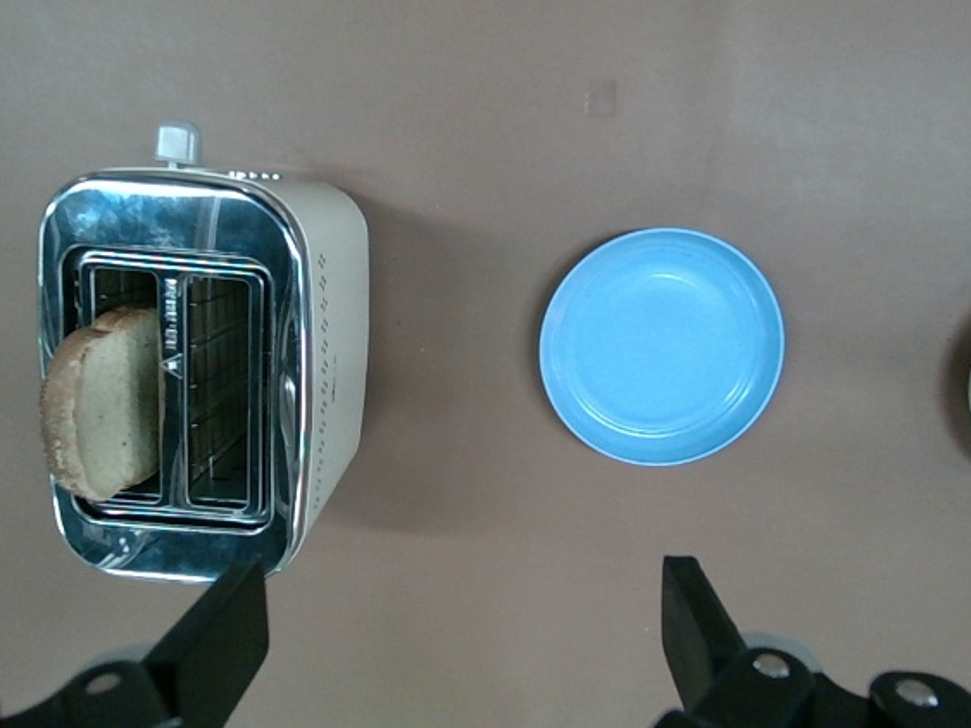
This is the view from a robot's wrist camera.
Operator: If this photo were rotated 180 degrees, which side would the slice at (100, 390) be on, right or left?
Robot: Right.
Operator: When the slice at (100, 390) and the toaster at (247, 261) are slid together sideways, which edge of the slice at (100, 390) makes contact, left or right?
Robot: Right.
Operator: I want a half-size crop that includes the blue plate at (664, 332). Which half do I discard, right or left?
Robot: Left.
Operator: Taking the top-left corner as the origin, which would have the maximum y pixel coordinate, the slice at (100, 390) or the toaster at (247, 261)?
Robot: The slice.
